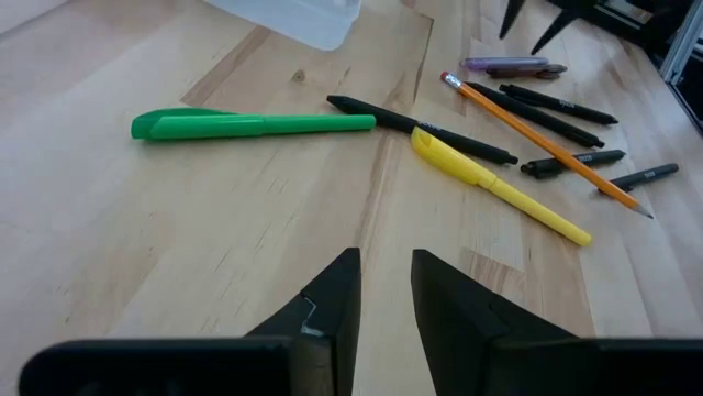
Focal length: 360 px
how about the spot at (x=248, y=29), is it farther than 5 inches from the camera yes
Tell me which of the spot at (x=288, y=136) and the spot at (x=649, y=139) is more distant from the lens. the spot at (x=649, y=139)
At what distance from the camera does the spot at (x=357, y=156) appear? about 8.6 inches
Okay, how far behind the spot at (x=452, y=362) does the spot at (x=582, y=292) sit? about 5.5 inches
